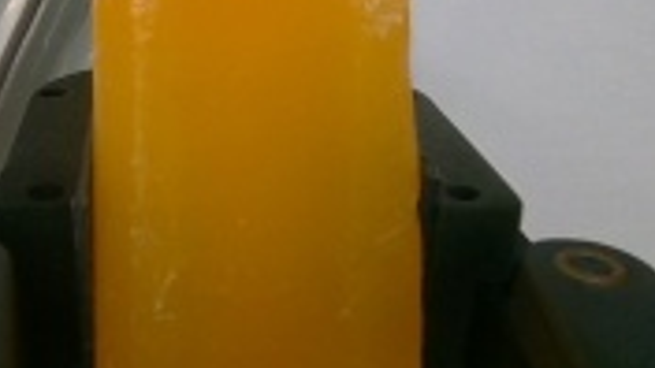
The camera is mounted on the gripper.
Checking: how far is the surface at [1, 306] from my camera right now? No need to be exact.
Maybe 7 cm.
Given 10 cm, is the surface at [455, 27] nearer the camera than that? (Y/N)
N
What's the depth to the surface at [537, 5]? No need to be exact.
24 cm from the camera.
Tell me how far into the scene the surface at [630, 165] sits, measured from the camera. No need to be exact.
About 23 cm from the camera.
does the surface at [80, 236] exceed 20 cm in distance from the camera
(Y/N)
N
